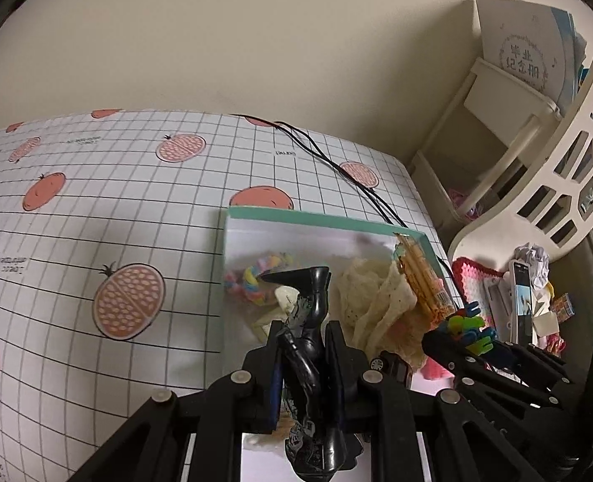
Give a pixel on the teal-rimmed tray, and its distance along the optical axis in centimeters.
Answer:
[325, 220], 25.1 centimeters

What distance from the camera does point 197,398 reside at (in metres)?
0.067

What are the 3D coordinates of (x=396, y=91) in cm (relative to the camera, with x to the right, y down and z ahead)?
(19.0, -29.5, 41.4)

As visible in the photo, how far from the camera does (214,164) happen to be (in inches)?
11.57

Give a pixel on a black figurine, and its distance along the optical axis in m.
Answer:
[310, 344], 0.097 m

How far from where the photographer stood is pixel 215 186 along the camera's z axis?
0.272 m

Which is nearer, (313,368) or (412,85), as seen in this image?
(313,368)

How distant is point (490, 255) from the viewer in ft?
1.108

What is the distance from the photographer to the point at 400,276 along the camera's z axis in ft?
0.670

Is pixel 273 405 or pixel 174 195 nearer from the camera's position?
pixel 273 405

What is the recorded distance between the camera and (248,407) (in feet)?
0.210

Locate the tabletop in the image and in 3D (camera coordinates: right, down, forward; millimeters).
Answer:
[95,235], at (-193, -10, 191)

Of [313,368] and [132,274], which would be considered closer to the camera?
[313,368]

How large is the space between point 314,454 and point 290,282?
8.0 centimetres

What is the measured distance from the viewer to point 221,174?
28.6cm

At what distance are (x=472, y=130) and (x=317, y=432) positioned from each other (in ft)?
2.022

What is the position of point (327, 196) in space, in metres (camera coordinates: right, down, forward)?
(0.038, -0.056, 0.315)

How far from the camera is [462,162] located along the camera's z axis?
0.514 meters

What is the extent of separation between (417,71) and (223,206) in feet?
1.427

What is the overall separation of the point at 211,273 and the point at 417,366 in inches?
7.68
